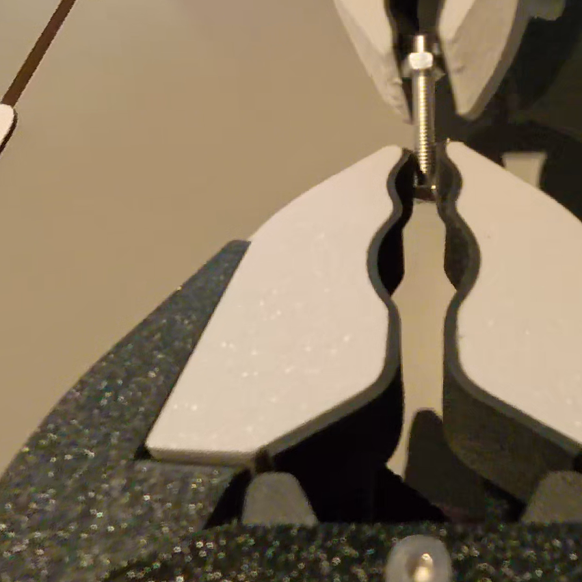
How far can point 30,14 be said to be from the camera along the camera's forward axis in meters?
0.487

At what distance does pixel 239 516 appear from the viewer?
6.9cm

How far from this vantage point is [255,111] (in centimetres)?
28.0

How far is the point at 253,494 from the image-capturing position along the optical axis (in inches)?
2.61

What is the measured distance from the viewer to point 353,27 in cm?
14.6

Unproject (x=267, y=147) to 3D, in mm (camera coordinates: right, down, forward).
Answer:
(-9, -70, 264)

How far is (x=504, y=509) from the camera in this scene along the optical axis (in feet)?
0.498

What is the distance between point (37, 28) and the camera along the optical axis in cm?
46.4

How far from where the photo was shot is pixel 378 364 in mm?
76

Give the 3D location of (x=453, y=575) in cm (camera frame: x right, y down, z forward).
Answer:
(1.6, 2.5, 5.3)

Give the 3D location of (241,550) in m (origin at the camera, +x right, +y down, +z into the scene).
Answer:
(-0.003, 0.023, 0.059)

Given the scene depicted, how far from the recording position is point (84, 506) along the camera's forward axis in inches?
2.75
